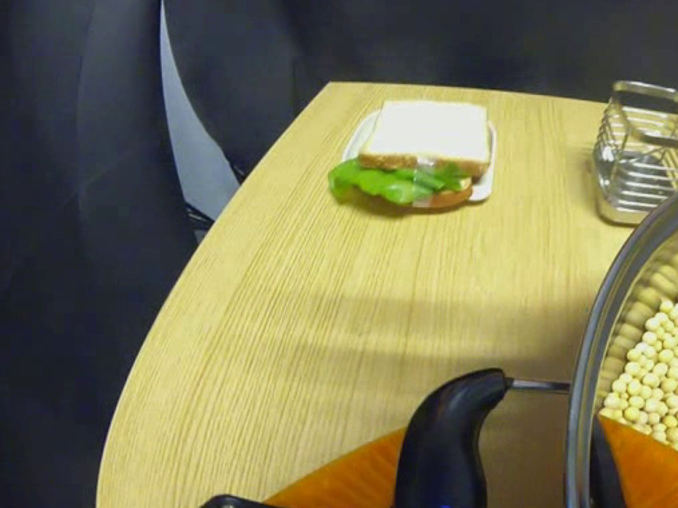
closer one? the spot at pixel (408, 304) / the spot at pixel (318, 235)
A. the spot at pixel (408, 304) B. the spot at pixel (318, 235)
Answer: A
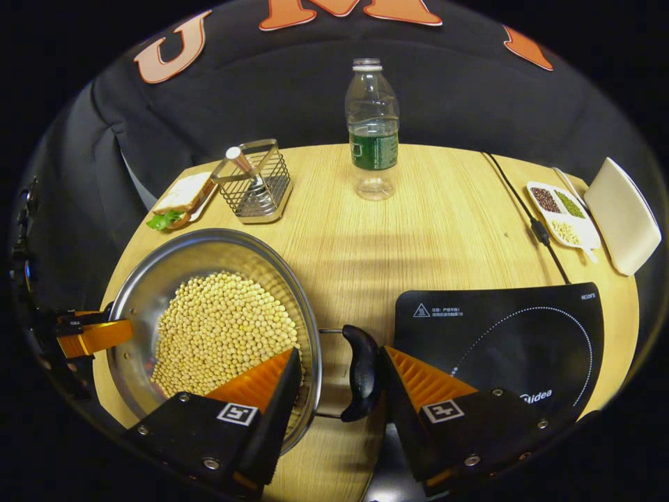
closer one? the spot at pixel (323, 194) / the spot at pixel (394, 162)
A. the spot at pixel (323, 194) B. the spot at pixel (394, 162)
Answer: B
